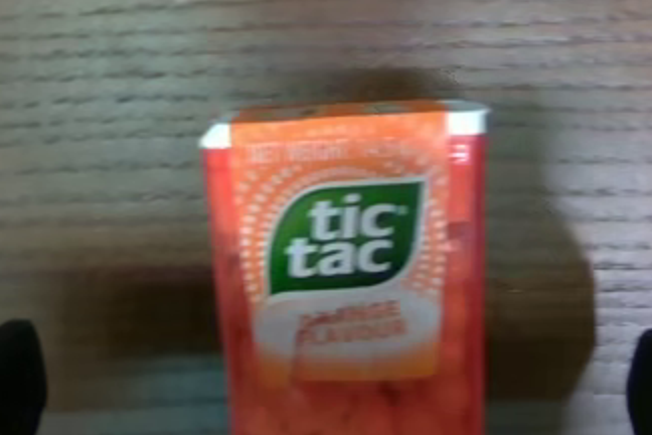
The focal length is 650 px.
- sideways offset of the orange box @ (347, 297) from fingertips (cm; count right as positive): 0.3
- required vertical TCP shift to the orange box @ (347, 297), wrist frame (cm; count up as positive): 1.5
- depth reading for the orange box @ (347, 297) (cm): 8.8
